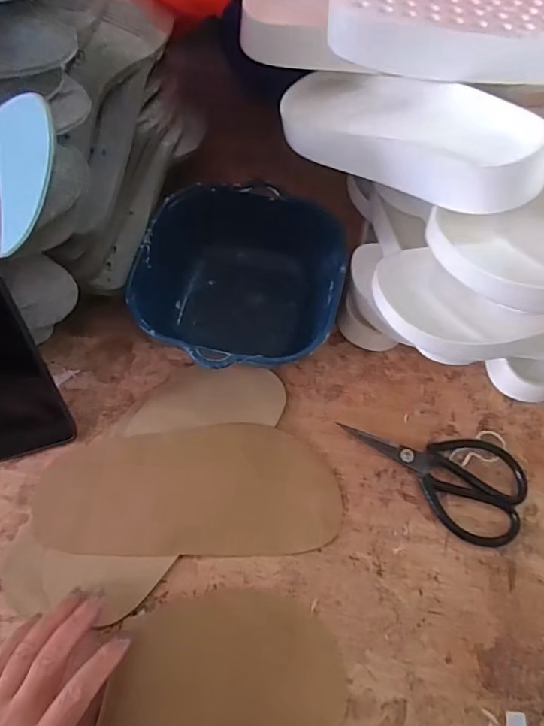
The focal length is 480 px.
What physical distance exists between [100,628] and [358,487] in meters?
0.238

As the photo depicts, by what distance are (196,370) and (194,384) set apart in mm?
15

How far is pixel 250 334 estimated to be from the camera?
48.7 centimetres

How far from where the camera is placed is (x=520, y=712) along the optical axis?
362 mm

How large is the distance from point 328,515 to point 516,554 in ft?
0.536

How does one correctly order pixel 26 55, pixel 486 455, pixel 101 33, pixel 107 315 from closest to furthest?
pixel 26 55, pixel 101 33, pixel 486 455, pixel 107 315

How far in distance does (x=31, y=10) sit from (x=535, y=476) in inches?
21.21

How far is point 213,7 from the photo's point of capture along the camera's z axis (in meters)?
0.414

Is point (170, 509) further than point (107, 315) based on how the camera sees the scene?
No

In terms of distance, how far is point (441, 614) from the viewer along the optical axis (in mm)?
389

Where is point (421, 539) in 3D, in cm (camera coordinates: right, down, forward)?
(12.9, 15.3, 41.3)

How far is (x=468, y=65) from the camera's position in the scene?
1.108 feet

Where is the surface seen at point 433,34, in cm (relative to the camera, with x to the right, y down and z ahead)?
(11.1, -22.6, 32.8)

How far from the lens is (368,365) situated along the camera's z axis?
482mm

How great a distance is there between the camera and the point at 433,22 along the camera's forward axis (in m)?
0.325

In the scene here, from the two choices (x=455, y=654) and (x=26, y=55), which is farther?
(x=455, y=654)

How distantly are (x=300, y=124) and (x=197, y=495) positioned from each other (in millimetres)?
325

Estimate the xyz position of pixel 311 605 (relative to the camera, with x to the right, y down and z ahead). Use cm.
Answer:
(3.2, 19.6, 38.8)

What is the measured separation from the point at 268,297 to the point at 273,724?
1.220 ft

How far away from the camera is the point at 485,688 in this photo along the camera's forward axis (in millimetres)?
367

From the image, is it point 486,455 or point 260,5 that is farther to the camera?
point 486,455

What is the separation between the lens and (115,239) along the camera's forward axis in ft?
1.482

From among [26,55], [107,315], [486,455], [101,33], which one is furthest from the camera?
[107,315]
